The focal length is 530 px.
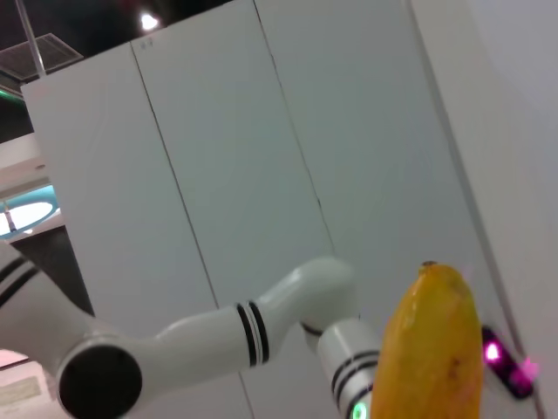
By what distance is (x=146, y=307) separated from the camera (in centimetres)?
154.4

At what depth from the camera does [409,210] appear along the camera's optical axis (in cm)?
137.1

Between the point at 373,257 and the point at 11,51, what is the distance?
3.549 meters

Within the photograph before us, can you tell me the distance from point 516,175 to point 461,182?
0.348 m

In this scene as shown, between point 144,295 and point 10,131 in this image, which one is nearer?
point 144,295

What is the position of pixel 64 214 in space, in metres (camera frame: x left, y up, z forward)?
(0.647, -0.008, 1.558)

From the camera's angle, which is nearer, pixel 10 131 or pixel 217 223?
pixel 217 223

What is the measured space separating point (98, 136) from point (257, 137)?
0.463 m

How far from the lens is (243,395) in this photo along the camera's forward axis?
1.519 metres

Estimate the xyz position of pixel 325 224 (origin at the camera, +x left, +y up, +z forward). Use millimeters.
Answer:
(-110, -36, 1423)

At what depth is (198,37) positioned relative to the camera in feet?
4.782

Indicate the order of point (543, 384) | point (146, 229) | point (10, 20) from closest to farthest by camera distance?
1. point (543, 384)
2. point (146, 229)
3. point (10, 20)

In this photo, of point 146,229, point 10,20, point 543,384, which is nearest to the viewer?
point 543,384

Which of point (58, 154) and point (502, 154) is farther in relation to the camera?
point (58, 154)

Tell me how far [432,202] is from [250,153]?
0.500m

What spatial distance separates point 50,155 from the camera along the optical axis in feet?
5.053

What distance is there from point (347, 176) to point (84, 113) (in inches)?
30.27

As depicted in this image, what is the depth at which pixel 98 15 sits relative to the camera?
4170mm

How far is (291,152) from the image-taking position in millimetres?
1427

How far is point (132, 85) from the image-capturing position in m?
1.485

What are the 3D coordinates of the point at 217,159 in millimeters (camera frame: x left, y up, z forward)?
(188, 146, 1470)

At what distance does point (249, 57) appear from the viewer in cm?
143.3

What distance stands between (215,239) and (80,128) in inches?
19.73
